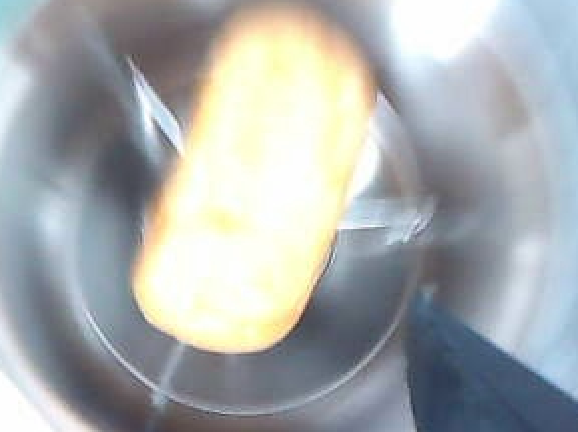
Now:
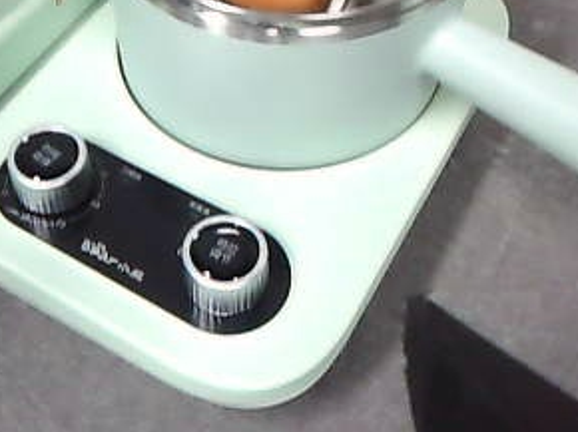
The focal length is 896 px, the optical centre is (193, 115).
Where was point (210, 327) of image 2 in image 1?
out of view
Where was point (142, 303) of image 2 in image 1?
out of view
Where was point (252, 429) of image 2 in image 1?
out of view
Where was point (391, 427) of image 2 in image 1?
out of view
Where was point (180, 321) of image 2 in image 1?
out of view
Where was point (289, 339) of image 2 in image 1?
out of view
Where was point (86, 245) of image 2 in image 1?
out of view
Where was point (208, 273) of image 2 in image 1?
out of view
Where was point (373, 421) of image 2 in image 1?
out of view
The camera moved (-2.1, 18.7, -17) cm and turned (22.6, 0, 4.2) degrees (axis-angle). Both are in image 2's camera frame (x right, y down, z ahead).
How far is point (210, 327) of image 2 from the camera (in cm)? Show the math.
In image 1: out of view, so can't triangulate
Depth ≈ 33.6 cm
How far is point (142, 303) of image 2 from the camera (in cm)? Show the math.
In image 1: out of view, so can't triangulate
Depth ≈ 34.3 cm
